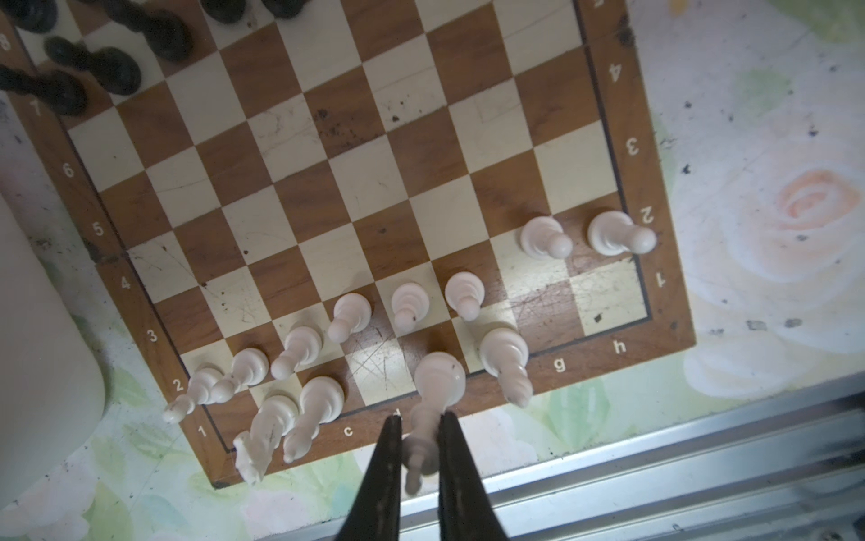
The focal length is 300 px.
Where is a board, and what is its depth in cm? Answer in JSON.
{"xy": [349, 151], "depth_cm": 12.1}
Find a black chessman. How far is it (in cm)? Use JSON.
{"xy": [112, 66], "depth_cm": 11.7}
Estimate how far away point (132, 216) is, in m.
0.134
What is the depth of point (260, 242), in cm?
13.1
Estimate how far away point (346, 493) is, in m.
0.173
